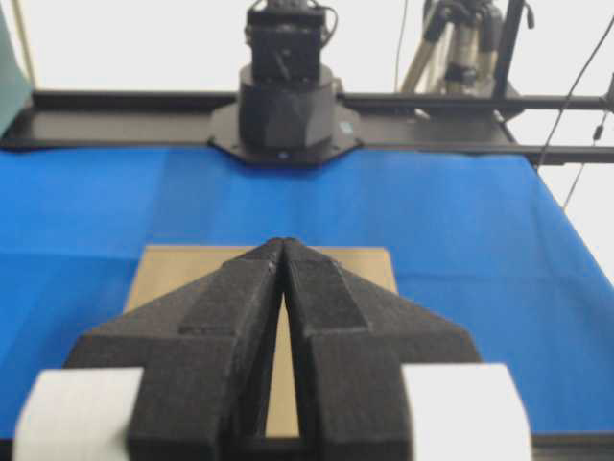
What distance is the surface at (303, 144) from the camera at?
Answer: 72.4cm
What distance is the surface at (413, 273) from the camera at?
Answer: 54.0cm
What distance is the surface at (338, 271) from the camera at?
Answer: 12.9cm
What distance is the surface at (525, 344) from the camera at?
Answer: 46.5cm
What distance is the surface at (407, 248) from the camera at?
Answer: 57.6cm
